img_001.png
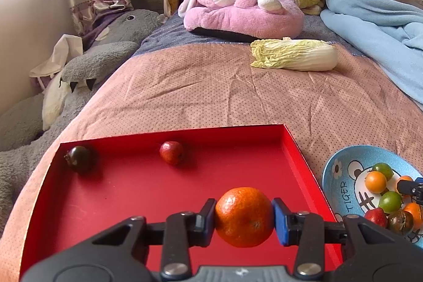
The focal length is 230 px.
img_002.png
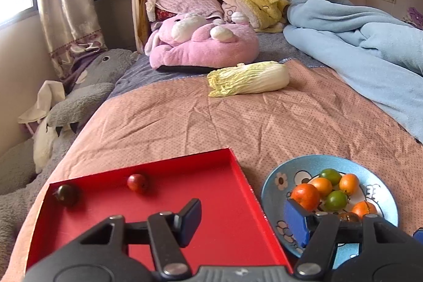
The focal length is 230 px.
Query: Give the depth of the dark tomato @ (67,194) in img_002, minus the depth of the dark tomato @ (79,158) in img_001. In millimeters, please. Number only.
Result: 37
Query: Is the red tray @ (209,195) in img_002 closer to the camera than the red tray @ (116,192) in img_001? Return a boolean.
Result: False
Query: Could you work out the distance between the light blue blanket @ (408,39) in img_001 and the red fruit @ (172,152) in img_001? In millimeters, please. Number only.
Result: 820
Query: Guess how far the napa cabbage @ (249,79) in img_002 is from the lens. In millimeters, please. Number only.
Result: 549
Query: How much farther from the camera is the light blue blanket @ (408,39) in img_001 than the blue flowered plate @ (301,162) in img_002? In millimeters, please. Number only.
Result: 204
